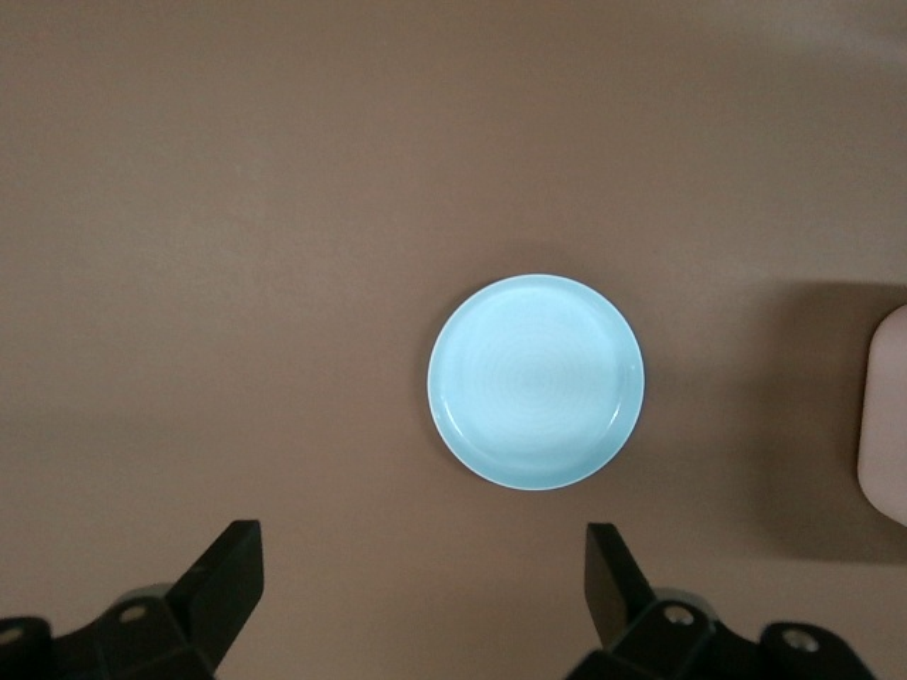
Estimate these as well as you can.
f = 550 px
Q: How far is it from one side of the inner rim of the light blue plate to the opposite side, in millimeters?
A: 174mm.
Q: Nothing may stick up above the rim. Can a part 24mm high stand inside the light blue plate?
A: No.
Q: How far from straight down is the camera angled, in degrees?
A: 3 degrees.
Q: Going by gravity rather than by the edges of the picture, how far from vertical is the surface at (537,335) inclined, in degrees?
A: 89 degrees.
